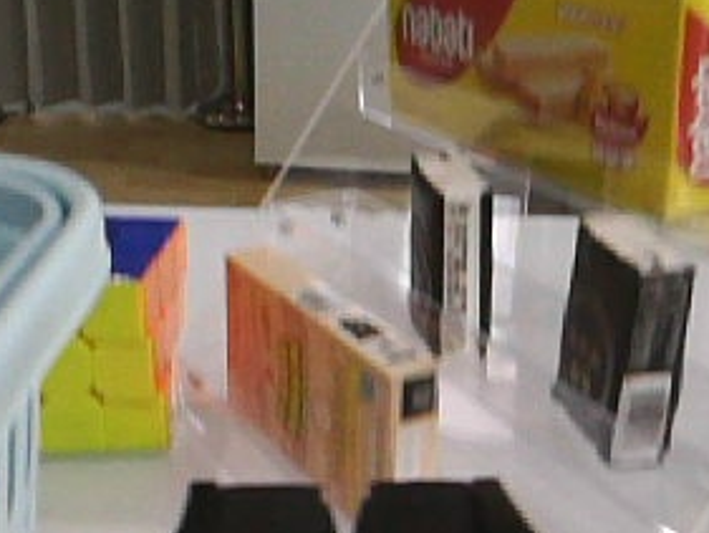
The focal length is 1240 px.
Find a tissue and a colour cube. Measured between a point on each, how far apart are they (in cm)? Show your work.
Tissue: pixel (626, 339), depth ≈ 43.1 cm
Colour cube: pixel (117, 339), depth ≈ 57.6 cm
Offset in the image plane ≈ 20.1 cm
Depth offset = 57.6 - 43.1 = 14.5 cm
Total distance = √(offset in the image plane² + depth offset²) = √(20.1² + 14.5²) = 24.8 cm
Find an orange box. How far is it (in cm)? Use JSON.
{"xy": [326, 372], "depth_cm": 53.7}
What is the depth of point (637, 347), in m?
0.430
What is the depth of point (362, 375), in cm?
51.1
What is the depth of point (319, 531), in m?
0.105
